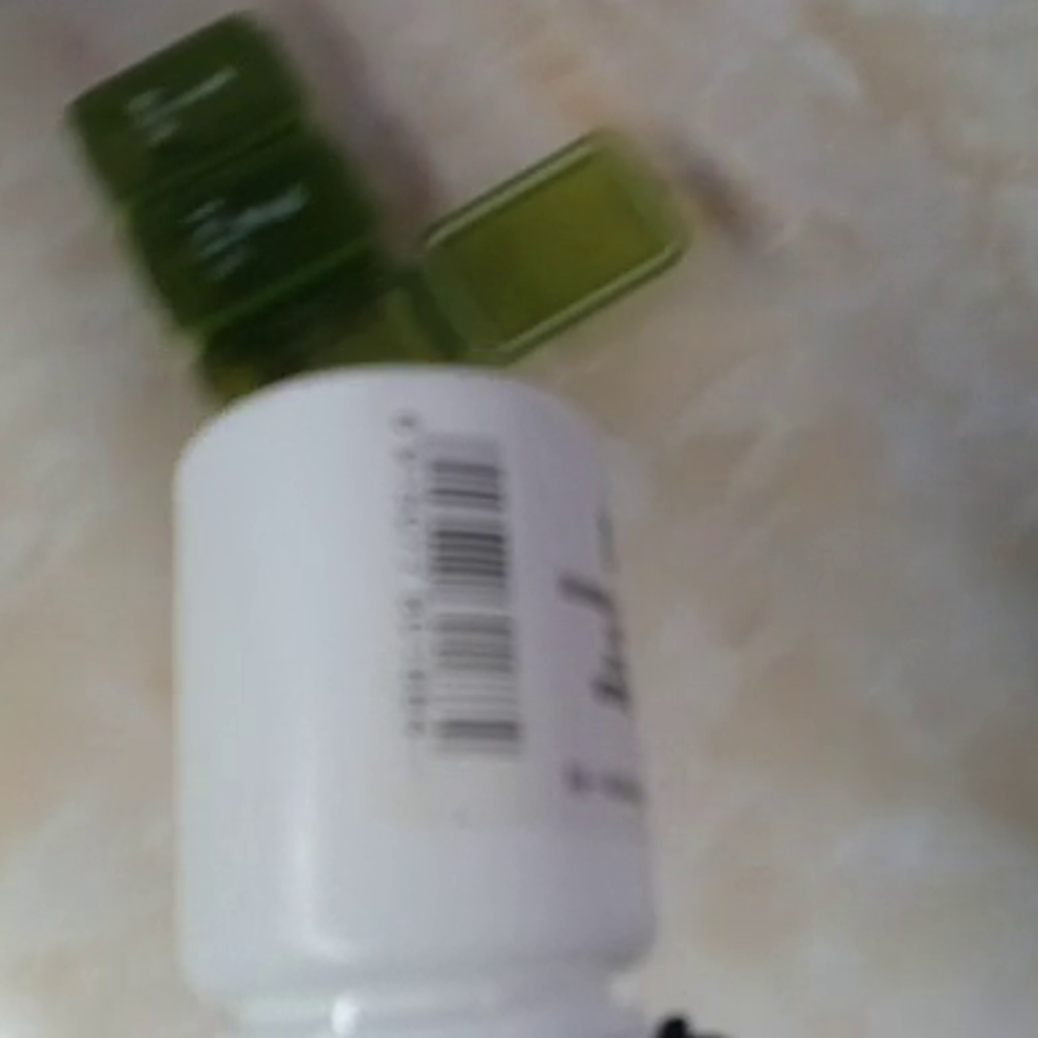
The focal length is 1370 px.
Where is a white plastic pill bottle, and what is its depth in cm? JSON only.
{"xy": [414, 851], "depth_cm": 7.8}
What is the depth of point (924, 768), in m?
0.213
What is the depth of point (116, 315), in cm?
26.4
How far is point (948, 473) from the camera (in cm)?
22.8
